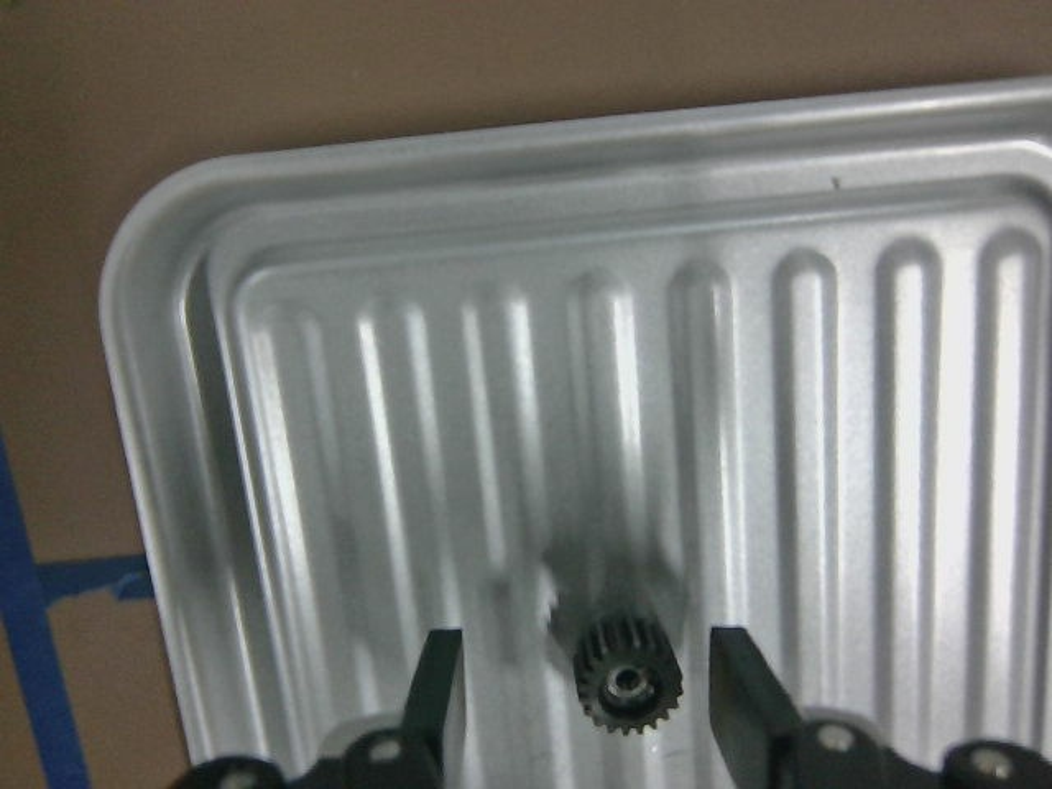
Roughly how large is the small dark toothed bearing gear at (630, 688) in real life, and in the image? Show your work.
True size ≈ 2.3 cm
Edge pixels: (618, 614), (637, 731)
Size in the image = √((637 - 618)² + (731 - 614)²) = 119 px
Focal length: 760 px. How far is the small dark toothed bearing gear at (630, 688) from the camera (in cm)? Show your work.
Distance from the camera = focal length × true size / size in the image = 760 × 2.3 / 119 = 14.7 cm
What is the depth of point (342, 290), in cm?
14.9
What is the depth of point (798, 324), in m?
0.153
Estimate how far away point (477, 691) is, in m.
0.167
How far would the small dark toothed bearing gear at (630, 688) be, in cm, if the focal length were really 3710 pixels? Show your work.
Distance from the camera = focal length × true size / size in the image = 3710 × 2.3 / 119 = 71.7 cm
